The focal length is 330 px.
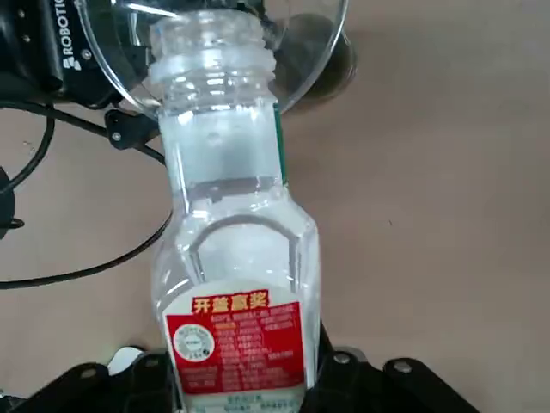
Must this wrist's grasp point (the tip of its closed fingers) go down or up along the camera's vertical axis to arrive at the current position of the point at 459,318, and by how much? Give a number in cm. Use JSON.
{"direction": "down", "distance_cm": 12.3}

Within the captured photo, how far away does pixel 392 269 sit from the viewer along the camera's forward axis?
53.9cm

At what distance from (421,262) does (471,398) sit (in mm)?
270

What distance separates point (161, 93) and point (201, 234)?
0.048 m

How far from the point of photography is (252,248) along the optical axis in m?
0.103

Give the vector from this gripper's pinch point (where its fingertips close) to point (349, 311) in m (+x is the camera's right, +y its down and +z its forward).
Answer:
(0.138, 0.127, 0.431)

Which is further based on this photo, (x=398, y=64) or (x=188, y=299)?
(x=398, y=64)

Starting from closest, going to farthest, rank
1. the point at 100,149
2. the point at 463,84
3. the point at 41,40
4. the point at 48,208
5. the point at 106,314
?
the point at 41,40, the point at 463,84, the point at 100,149, the point at 48,208, the point at 106,314

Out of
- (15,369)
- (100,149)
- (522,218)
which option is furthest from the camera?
(15,369)

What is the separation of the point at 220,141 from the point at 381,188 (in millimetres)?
435

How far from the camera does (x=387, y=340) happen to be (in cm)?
58.2

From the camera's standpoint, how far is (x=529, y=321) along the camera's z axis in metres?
0.500

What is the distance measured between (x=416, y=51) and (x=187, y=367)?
0.467 m

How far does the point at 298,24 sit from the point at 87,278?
0.775 metres

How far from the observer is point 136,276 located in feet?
2.334

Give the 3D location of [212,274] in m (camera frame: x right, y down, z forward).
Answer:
(-0.019, 0.020, 0.100)

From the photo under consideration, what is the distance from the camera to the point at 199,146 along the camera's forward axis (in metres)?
0.105

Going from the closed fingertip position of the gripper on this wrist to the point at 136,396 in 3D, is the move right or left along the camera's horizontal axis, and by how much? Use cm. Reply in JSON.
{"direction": "left", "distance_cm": 2.7}

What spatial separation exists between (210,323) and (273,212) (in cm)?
3.9

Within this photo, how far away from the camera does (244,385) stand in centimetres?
10.5

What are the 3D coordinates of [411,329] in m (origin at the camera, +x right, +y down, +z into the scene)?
(0.229, 0.206, 0.562)

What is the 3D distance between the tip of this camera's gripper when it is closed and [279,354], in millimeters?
54

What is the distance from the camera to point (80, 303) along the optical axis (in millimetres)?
795

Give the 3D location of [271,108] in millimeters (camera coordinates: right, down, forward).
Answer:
(-1, -33, 110)

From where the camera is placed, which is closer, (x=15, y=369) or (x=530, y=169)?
(x=530, y=169)

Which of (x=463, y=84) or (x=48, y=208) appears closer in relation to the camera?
(x=463, y=84)

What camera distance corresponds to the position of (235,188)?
106mm
